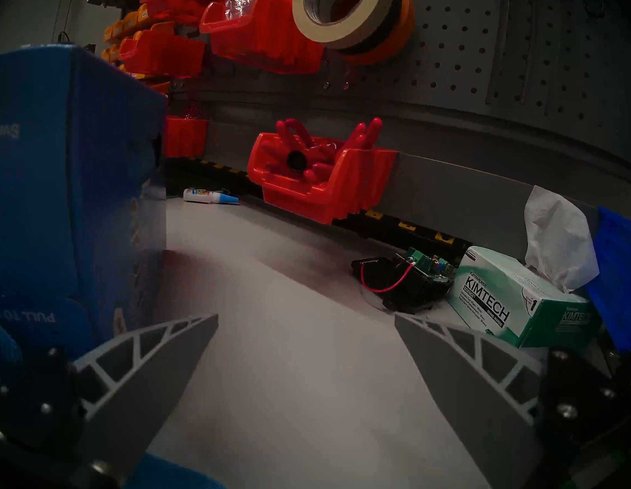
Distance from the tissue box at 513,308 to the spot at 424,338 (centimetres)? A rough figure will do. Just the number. 20
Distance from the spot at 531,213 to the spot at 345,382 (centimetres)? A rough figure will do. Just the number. 26
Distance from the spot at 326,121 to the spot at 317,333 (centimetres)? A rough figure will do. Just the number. 33
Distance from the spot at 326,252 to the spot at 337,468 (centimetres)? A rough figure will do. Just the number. 30
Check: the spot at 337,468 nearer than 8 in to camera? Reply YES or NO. YES
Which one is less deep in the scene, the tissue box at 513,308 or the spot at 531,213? tissue box at 513,308
